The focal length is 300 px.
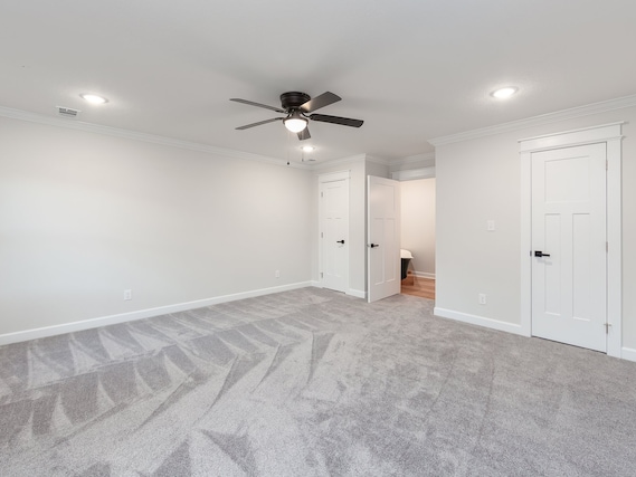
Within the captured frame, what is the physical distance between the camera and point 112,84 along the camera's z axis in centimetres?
256

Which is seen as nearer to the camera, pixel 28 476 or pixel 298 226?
pixel 28 476

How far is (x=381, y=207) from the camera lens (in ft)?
16.3

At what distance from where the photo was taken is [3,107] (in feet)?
10.1

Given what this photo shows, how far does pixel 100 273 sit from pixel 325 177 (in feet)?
12.4

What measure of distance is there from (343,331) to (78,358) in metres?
2.63

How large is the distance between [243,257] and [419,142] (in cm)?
325

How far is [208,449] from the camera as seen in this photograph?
1.68 m

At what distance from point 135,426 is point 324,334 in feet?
6.45

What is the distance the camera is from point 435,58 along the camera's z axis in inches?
84.0

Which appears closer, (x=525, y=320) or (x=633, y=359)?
(x=633, y=359)

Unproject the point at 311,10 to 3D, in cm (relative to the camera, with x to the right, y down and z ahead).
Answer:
(-4, -125, 167)

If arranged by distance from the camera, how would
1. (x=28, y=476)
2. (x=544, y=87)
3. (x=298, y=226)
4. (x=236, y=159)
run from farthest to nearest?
(x=298, y=226) > (x=236, y=159) > (x=544, y=87) > (x=28, y=476)

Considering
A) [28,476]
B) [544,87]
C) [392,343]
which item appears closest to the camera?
[28,476]

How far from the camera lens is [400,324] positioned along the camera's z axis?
3.78 m

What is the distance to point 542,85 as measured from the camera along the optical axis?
2.52m

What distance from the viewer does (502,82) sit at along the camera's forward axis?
2.47 meters

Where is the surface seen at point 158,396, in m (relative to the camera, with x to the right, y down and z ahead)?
(-1.16, 1.15, 2.22)

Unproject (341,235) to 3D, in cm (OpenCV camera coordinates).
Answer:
(43, -6, 551)

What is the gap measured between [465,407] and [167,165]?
4.34 metres

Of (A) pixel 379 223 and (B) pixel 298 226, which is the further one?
(B) pixel 298 226

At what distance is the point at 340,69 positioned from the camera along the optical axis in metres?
2.27

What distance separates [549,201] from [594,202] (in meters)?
0.36
